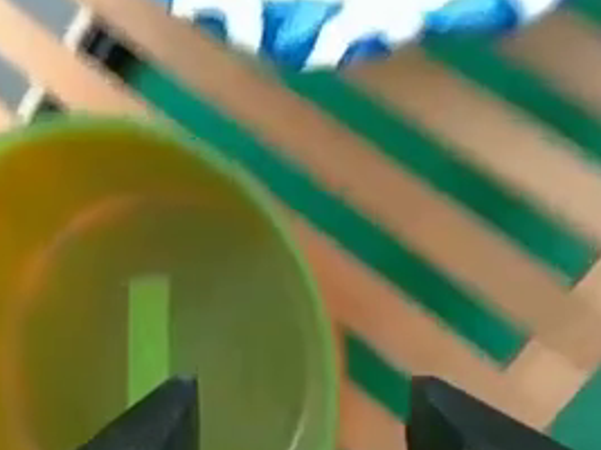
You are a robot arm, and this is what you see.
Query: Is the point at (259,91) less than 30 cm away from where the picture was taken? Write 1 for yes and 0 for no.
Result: 1
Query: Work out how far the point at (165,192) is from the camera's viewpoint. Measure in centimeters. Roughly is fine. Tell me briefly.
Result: It's about 19 cm away.
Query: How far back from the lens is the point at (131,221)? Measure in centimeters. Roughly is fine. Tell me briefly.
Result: That's 19 cm.
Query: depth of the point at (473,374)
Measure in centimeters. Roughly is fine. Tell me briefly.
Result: Depth: 19 cm.
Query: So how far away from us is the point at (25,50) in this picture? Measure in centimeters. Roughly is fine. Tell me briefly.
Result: About 22 cm from the camera.
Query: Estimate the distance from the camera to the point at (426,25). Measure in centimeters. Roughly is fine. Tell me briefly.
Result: Roughly 16 cm from the viewpoint.
